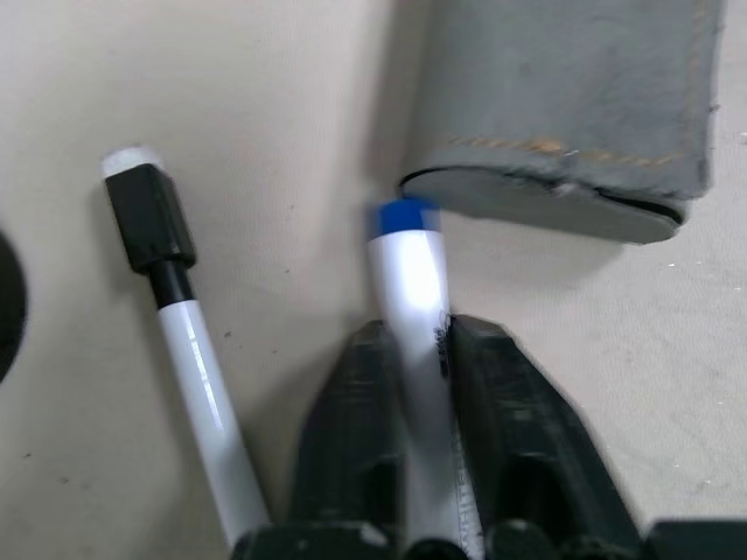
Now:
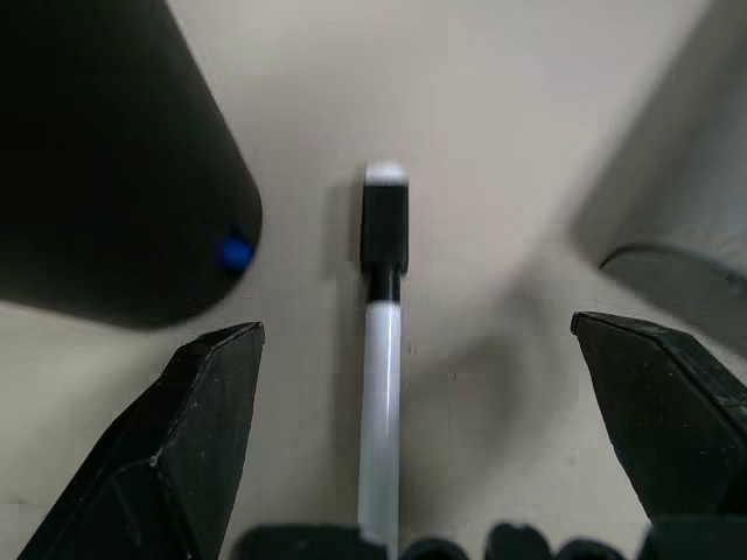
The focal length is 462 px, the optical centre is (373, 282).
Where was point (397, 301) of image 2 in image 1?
[190, 297]
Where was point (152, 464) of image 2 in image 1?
on the gripper
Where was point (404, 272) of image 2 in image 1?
[189, 261]
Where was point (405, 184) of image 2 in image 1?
[149, 163]
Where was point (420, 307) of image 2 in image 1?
[226, 289]
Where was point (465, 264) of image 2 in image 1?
[257, 224]
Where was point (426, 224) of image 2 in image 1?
[202, 196]
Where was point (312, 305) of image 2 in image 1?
[112, 332]
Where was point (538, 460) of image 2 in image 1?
hidden
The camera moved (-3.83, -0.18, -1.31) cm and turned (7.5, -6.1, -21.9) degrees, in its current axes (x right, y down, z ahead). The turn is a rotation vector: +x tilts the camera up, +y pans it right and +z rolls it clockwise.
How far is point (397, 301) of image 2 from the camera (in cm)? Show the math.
Match in image 1: (190, 297)
Lens distortion: small
Corrected for the turn = (190, 297) rotated by (-7.5, 6.1, 21.9) degrees = (239, 297)
Parallax in x = 239 - 397 = -158 px
Pixels from centre = 239 - 373 = -134 px
Depth = (focal length × move right - pixels from centre × move ahead) / parallax = (462 × (-3.83) - (-134) × (-1.31)) / (-158) = (-1769.46 - 175.54) / (-158) = -1945 / (-158) = 12.3 cm
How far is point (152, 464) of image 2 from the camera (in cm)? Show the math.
Match in image 1: it moves with the camera, so can't triangulate
Estimated depth ≈ 5.7 cm
